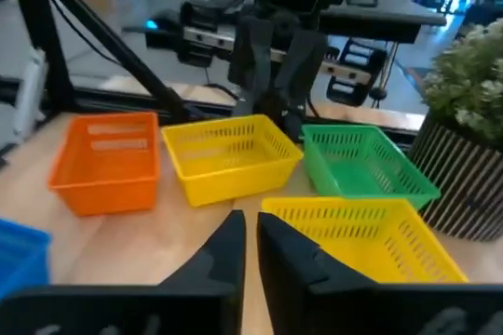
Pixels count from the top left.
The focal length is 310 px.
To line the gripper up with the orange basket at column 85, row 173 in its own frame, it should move 7.5 inches left and 3.4 inches down.
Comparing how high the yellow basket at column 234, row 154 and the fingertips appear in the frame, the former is higher.
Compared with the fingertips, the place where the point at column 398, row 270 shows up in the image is lower.
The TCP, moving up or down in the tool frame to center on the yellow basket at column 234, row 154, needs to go 3.2 inches down.
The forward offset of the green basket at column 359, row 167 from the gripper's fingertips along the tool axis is 12.7 inches.
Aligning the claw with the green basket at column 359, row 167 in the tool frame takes 7.2 inches right and 3.8 inches down.
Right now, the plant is 11.2 inches from the gripper tips.
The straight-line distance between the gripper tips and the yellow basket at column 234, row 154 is 13.4 inches.
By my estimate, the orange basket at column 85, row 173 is 15.3 inches from the camera.
